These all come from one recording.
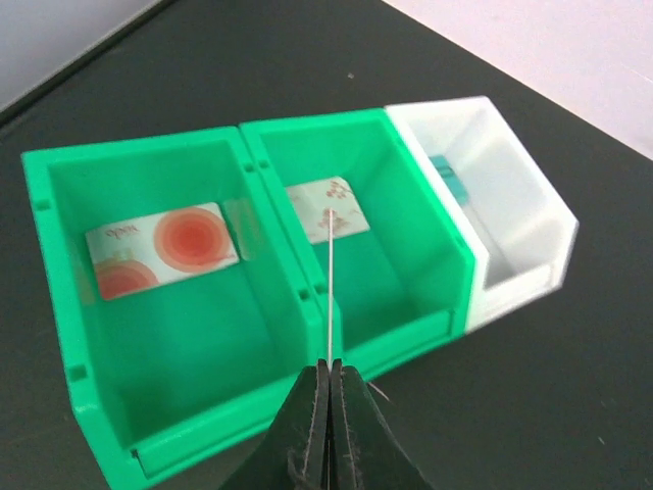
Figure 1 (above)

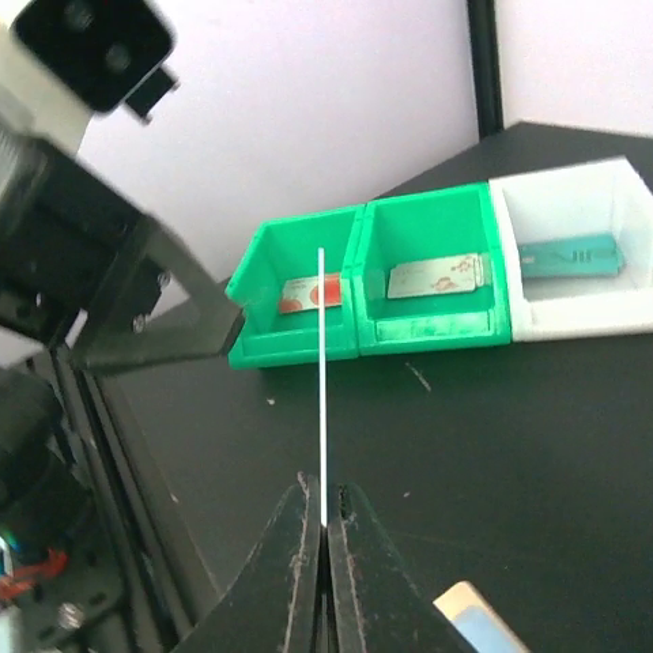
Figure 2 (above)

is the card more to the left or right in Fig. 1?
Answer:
Left
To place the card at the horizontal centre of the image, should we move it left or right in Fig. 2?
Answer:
Left
